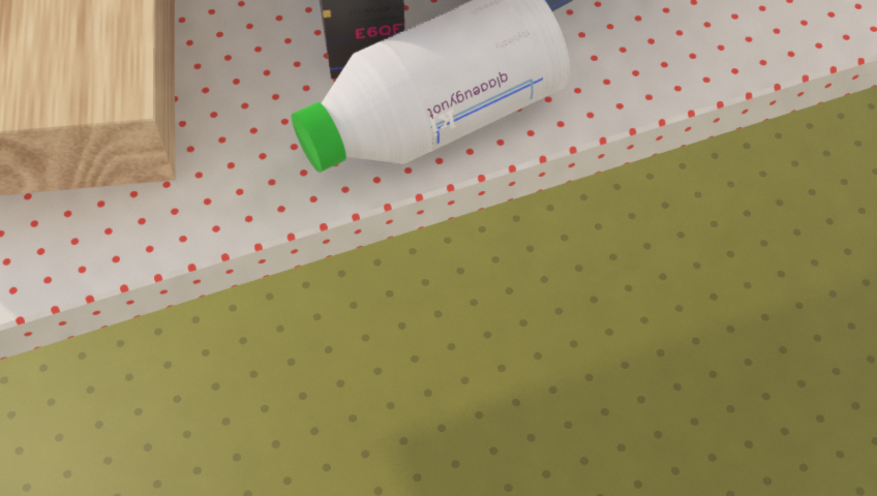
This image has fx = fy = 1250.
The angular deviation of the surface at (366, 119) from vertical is 42°.
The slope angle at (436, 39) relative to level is 6°.
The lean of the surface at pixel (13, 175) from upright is 0°.
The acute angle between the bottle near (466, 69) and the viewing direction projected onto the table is 60°.
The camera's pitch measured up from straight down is 29°.
